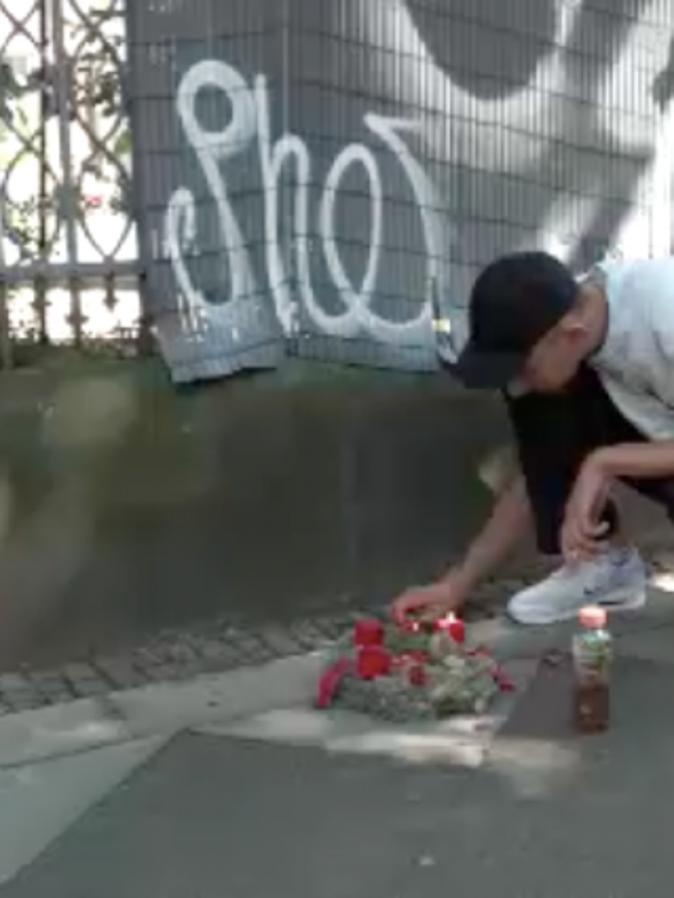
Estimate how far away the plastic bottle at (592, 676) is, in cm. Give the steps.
Opposite edges: (592, 605), (592, 732)
Real size: about 29.8 cm
Size in the image = 732 - 605 = 127 px
Focal length: about 1690 px
Depth = focal length * real size / size in the image = 1690 * 29.8 / 127 = 396.6 cm
